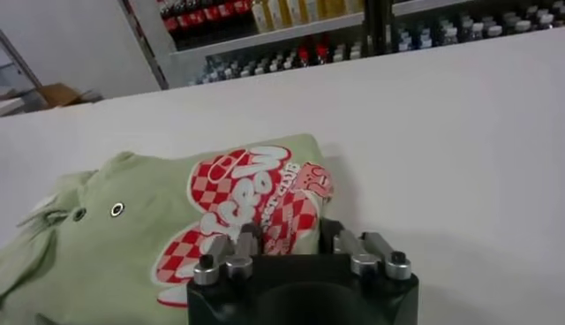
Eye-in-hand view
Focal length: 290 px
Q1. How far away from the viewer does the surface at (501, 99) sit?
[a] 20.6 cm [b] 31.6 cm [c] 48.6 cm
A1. [b] 31.6 cm

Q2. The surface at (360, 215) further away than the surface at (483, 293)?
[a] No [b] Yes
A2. [b] Yes

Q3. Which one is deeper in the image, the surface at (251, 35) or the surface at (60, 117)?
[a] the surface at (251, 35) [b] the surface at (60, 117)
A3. [a] the surface at (251, 35)

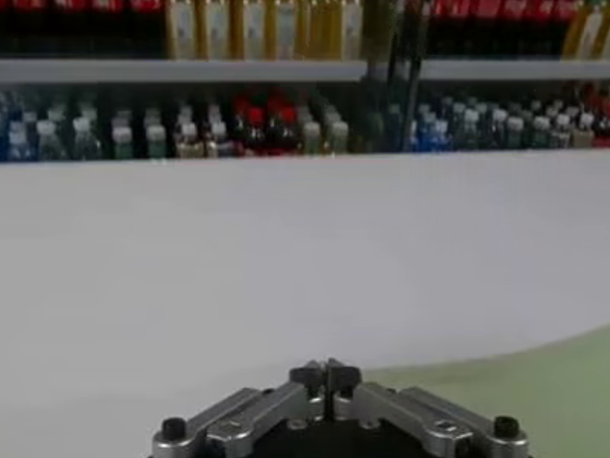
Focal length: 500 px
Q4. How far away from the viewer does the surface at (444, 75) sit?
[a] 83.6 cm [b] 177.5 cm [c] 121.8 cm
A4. [c] 121.8 cm

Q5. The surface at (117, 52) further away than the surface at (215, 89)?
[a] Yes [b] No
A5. [b] No

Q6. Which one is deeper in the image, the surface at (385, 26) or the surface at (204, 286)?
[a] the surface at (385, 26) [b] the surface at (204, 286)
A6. [a] the surface at (385, 26)

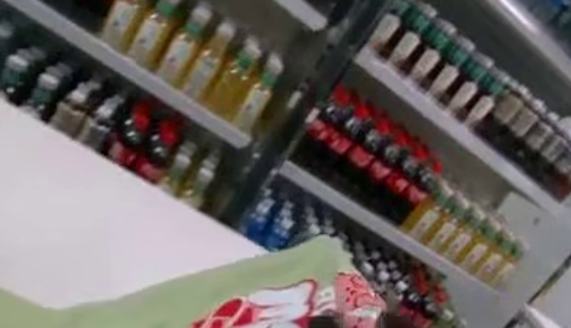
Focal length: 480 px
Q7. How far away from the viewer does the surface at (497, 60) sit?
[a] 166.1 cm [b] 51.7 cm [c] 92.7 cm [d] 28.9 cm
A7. [a] 166.1 cm

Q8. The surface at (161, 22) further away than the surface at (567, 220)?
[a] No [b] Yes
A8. [a] No

